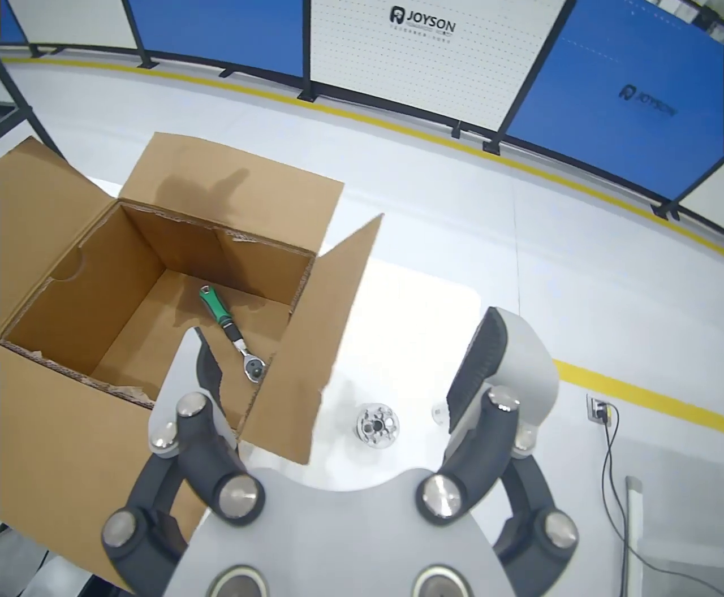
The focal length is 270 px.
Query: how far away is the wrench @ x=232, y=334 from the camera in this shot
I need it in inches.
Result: That's 16.8 inches.
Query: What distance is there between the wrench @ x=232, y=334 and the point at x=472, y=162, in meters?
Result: I'd say 2.029 meters.
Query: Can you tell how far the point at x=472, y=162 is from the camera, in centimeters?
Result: The depth is 186.6 centimeters.
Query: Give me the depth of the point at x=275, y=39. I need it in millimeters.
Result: Depth: 1776 millimeters.
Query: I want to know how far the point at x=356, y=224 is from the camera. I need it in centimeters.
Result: 142.6 centimeters.
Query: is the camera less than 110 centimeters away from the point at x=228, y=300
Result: yes
